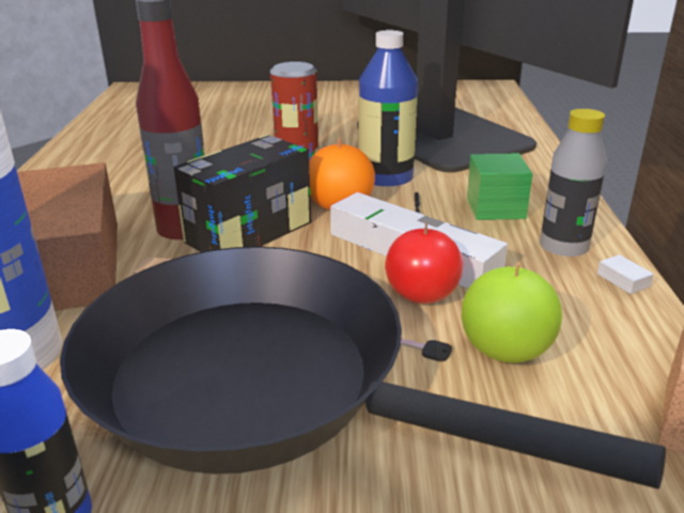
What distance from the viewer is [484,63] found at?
119.1 centimetres

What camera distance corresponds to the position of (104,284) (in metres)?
0.589

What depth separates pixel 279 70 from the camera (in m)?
0.765

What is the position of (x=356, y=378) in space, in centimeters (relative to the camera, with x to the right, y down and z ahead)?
(1.1, 9.1, 50.2)

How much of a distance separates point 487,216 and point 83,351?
434 mm

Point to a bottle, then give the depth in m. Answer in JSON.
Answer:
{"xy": [165, 114], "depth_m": 0.634}

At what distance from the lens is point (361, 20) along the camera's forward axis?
1158 mm

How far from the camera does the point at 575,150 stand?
24.28 inches

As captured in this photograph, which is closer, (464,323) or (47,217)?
(464,323)

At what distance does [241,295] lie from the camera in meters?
0.590

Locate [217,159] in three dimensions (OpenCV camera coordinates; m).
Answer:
(-0.122, -0.095, 0.662)

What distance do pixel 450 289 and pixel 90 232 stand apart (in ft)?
0.999

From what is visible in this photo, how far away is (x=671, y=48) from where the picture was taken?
117.1 centimetres

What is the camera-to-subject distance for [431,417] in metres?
0.407

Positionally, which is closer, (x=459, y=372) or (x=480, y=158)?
(x=459, y=372)

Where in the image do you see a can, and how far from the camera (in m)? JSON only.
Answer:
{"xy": [295, 104], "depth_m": 0.771}

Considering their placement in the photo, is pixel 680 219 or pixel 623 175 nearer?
pixel 680 219

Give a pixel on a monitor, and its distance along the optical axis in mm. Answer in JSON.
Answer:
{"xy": [506, 32], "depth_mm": 795}

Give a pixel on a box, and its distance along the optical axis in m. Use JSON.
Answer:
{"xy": [244, 195], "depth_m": 0.644}

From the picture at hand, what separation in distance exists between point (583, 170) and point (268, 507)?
40.8 centimetres

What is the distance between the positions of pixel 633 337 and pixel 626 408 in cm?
9.0
